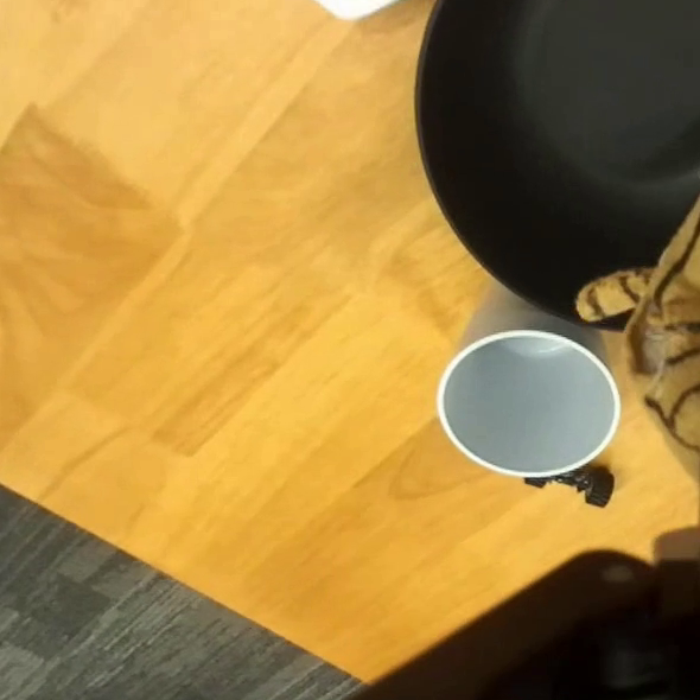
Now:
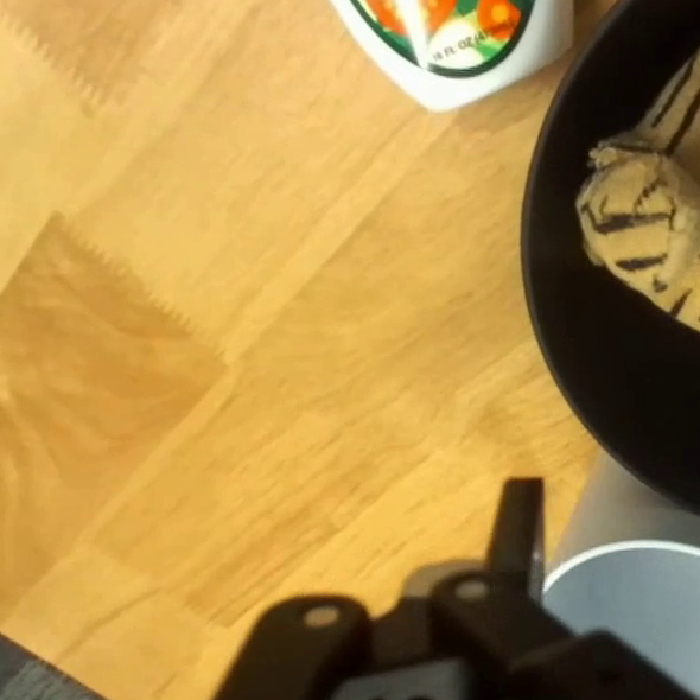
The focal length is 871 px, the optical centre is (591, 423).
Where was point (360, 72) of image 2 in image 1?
out of view
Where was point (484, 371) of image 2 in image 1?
[391, 226]
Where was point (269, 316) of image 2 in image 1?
[215, 186]
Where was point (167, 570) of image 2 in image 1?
[136, 409]
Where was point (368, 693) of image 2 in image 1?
on the gripper
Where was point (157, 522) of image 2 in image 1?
[125, 368]
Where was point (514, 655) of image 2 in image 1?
on the gripper
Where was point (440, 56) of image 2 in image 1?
out of view
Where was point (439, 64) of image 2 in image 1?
out of view
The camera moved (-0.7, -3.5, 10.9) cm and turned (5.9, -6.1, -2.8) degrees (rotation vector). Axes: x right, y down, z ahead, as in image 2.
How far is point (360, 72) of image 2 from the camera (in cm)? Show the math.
Match in image 1: out of view, so can't triangulate
Depth by eye ≈ 26.8 cm
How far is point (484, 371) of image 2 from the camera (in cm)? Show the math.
Match in image 1: (391, 226)
Lens distortion: small
Without the rotation = (391, 226) rotated by (-5.9, 6.1, 2.8) degrees = (497, 314)
Shift in y = 314 - 371 = -57 px
Pixels from centre = 314 - 423 = -109 px
Depth = (focal length · move down - pixels from centre · move ahead) / shift = (871 · (-3.5) - (-109) · 10.9) / (-57) = (-3048.5 - (-1188.1)) / (-57) = -1860.4 / (-57) = 32.6 cm
